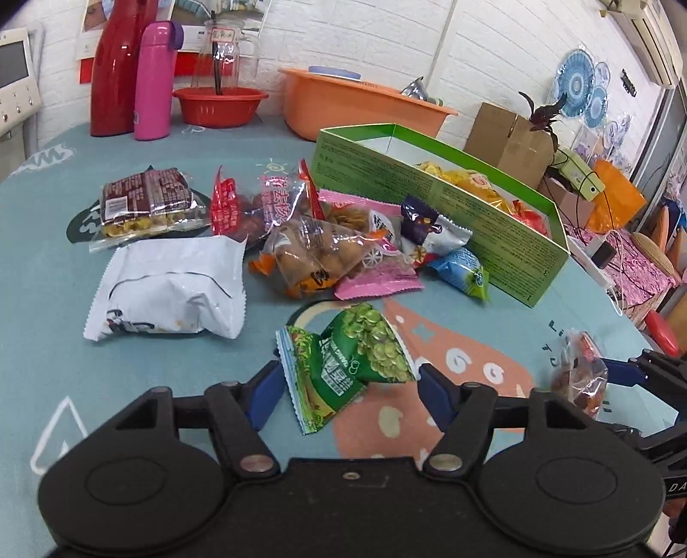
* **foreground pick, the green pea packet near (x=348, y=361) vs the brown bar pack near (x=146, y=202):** The green pea packet
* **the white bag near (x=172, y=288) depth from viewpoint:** 5.9 inches
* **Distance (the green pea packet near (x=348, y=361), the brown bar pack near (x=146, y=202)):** 7.8 inches
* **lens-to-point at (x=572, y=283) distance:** 14.2 inches
